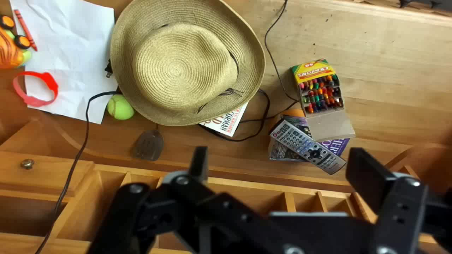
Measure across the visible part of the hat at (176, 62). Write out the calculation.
Physical span ≈ 32.5 cm
Edge pixels: (111, 62), (264, 62)
Span in pixels = 264 - 111 = 153 px
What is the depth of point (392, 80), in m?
0.586
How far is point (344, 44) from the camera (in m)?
0.544
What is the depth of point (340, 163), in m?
0.607
